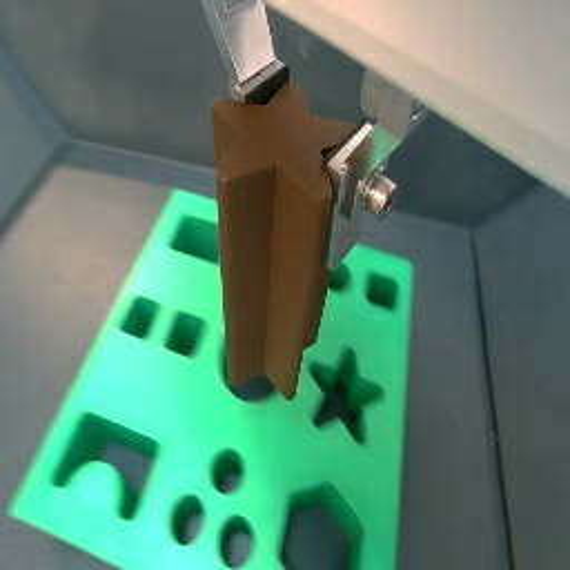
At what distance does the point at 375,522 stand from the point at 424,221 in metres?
0.276

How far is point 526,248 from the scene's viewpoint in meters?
0.324

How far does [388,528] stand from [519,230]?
262 millimetres

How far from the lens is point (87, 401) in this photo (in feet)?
0.778

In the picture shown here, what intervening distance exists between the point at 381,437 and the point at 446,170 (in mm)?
243

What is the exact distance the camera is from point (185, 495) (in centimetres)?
21.3

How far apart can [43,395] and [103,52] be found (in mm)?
277

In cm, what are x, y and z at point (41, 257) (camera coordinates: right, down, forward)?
(-24.4, -2.1, 35.4)

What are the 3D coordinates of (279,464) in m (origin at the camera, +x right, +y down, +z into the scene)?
(0.001, 0.087, 0.224)

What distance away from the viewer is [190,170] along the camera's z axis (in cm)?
43.1

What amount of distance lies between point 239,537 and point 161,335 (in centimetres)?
12.1

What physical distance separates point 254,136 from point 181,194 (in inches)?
9.14

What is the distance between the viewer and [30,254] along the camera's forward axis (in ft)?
1.162

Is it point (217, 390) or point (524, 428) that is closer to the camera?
point (217, 390)

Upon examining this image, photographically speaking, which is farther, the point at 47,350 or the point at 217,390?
the point at 47,350

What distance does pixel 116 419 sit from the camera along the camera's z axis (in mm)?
232

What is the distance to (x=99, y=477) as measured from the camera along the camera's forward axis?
0.706ft

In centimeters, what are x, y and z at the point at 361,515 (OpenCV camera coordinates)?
(5.1, 10.7, 21.3)

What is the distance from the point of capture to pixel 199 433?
0.231 m

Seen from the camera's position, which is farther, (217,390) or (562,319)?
(562,319)

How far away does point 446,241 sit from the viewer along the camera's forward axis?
1.283ft

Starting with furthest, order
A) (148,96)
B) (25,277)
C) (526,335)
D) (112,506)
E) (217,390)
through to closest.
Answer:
(148,96)
(25,277)
(526,335)
(217,390)
(112,506)

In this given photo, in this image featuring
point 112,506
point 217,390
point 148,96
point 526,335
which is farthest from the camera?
point 148,96
